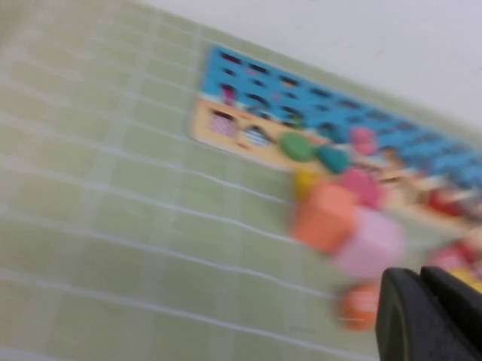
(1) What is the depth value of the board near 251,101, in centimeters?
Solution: 44.1
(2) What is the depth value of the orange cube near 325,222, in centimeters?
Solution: 31.7
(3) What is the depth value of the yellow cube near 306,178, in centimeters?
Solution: 36.9
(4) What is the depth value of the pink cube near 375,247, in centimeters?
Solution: 31.2
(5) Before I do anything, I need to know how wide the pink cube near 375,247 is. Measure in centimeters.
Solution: 3.5
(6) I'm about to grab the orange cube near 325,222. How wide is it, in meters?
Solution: 0.043
